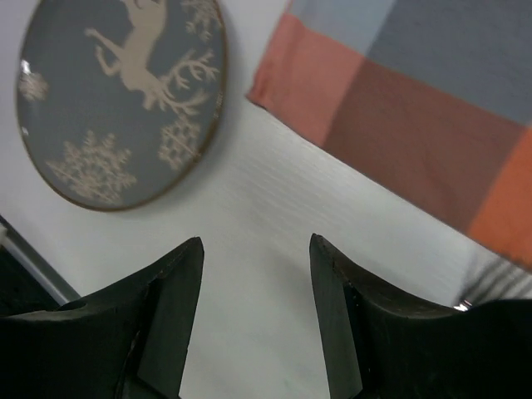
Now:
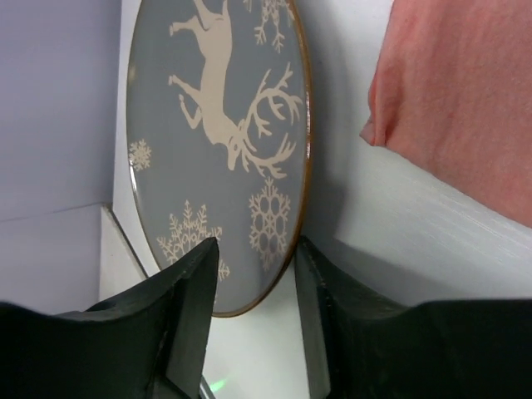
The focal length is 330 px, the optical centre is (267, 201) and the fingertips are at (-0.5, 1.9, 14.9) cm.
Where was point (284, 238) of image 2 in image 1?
[193, 149]
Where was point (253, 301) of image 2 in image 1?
[152, 194]
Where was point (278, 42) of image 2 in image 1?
[205, 36]
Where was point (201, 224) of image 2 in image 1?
[106, 149]
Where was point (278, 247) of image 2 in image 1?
[186, 155]
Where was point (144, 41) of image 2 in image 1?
out of view
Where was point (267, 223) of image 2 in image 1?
[177, 142]
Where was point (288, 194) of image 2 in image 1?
[199, 124]
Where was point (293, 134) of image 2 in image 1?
[209, 89]
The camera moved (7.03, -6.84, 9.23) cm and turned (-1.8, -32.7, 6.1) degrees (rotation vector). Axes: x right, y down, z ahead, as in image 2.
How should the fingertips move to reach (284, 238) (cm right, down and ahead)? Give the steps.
Match in image 1: (193, 149)
Lens distortion: small
Corrected for the turn = (193, 149) rotated by (1.8, 32.7, -6.1) degrees = (381, 134)
Disparity in y = 134 - 238 = -104 px
Pixels from centre = 134 - 201 = -67 px
Depth = (focal length · move down - pixels from centre · move ahead) / disparity = (330 · (-6.84) - (-67) · 9.23) / (-104) = (-2257.2 - (-618.41)) / (-104) = -1638.79 / (-104) = 15.8 cm
Right of the camera = (x - centre x) · depth / focal length = (284 - 267) · 15.8 / 330 = 0.8 cm
Down from the camera = (y - centre y) · depth / focal length = (238 - 201) · 15.8 / 330 = 1.8 cm
Offset = (right, down, depth) - fingertips = (0.8, 1.8, 15.8) - (-0.5, 1.9, 14.9) = (1.3, -0.1, 0.9) cm
If I closed now, would that point be between the fingertips? maybe
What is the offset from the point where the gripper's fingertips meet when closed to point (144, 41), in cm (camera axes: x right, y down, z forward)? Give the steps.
Match in image 1: out of view, so can't triangulate
Depth by eye ≈ 24.8 cm
Right of the camera ≈ -9.4 cm
Down from the camera ≈ -12.2 cm
Offset = (right, down, depth) - fingertips = (-9.4, -12.2, 24.8) - (-0.5, 1.9, 14.9) = (-8.9, -14.1, 9.9) cm
If I closed now, would that point be between the fingertips? no
